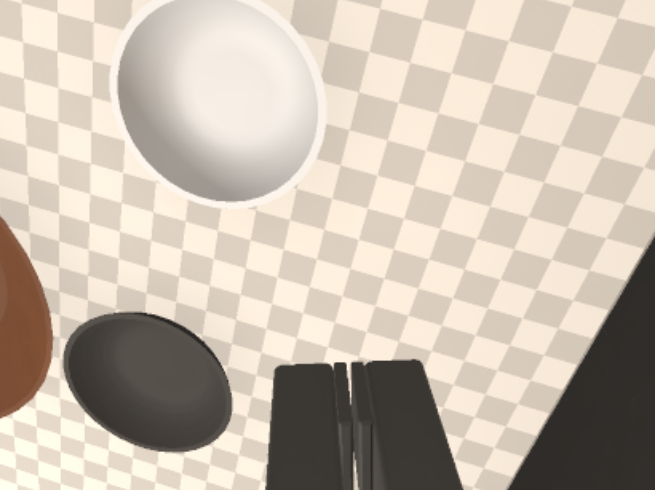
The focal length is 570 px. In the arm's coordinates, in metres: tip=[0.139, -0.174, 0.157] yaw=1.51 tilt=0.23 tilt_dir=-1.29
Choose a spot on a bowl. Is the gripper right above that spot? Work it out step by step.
Bowl: pixel (218, 96)
Going straight down, the gripper lands at: (393, 160)
Error right in the picture: about -0.067 m
Error up in the picture: about 0.026 m
Picture right, in the arm's axes = (cos(yaw), sin(yaw)) = (cos(1.51), sin(1.51)) = (0.061, 0.998)
Picture up, in the arm's axes = (-sin(yaw), cos(yaw)) = (-0.998, 0.061)
Move = error right * picture right + error up * picture up = -0.067 * (0.061, 0.998) + 0.026 * (-0.998, 0.061) = (-0.030, -0.065) m
Goal = tip + move = (0.139, -0.174) + (-0.030, -0.065) = (0.109, -0.239) m
Distance to move = sqrt((-0.030)^2 + (-0.065)^2) = 0.072 m
Lined up (within 0.02 m)? 0.072 >= 0.02, so no
